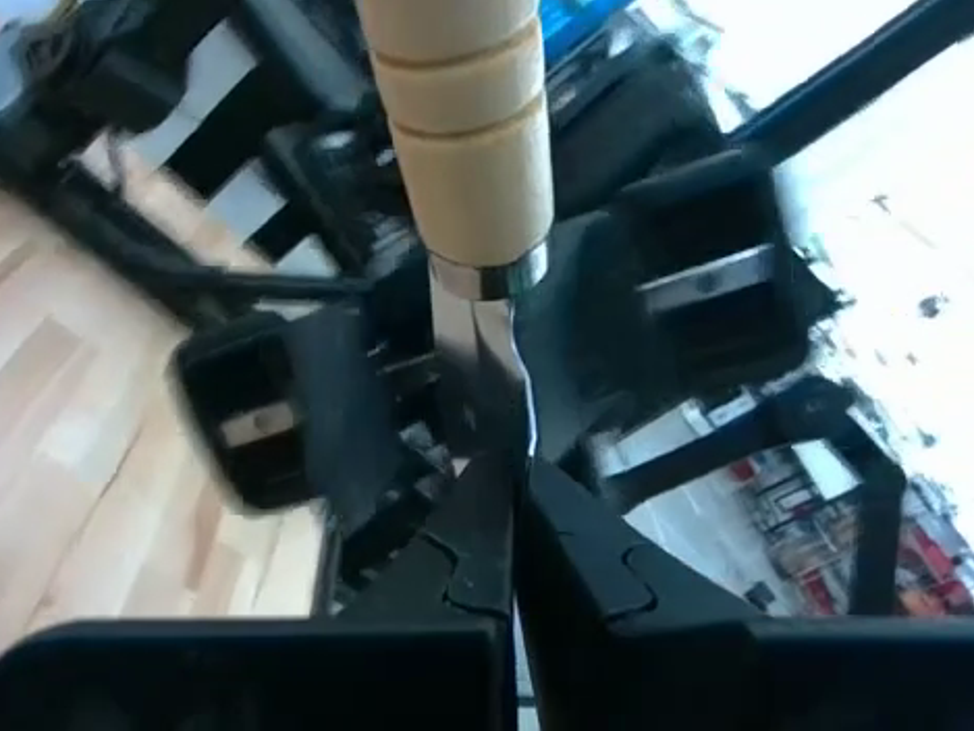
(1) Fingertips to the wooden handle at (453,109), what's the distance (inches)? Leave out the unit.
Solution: 2.3
